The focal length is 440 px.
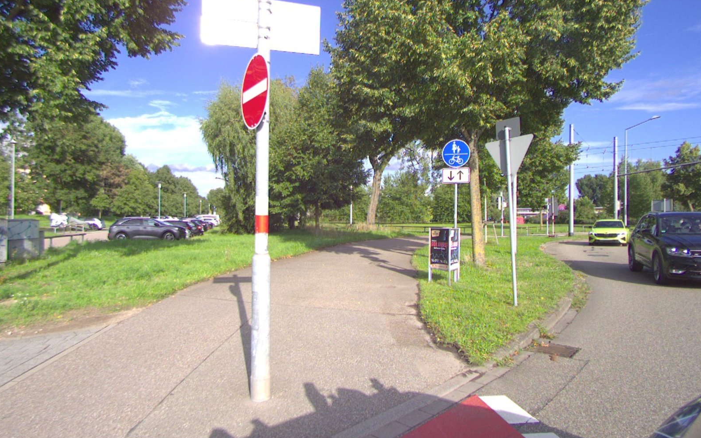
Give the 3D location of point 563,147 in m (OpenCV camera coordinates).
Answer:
(13.90, -4.53, 29.85)

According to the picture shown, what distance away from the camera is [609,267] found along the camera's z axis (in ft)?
44.5

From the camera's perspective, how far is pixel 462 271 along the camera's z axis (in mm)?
10976

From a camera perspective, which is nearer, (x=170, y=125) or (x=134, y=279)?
(x=134, y=279)

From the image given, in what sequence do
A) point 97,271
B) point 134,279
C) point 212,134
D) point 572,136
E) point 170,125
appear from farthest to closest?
point 572,136 → point 212,134 → point 170,125 → point 97,271 → point 134,279

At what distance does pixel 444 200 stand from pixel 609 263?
6302 cm

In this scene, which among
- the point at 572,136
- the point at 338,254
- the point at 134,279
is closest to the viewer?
the point at 134,279

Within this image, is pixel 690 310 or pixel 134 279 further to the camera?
pixel 134 279

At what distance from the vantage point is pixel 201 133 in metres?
27.4

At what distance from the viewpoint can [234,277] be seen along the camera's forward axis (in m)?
9.88

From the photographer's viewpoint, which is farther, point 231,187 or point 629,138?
point 629,138

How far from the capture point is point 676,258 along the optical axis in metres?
9.94

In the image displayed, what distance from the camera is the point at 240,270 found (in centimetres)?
1102

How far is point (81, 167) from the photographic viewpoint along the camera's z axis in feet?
203

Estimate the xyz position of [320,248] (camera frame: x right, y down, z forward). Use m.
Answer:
(-1.27, 1.18, 17.96)

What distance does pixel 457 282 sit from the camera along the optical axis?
31.4 ft

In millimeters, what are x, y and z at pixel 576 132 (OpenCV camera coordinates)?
(17476, -6465, 35476)

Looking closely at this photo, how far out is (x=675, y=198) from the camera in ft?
145

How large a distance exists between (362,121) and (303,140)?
13.8 m

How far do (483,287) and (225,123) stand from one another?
21112 millimetres

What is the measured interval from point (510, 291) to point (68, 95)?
856cm

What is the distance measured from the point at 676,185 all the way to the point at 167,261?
53.5 m

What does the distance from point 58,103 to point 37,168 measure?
7214cm
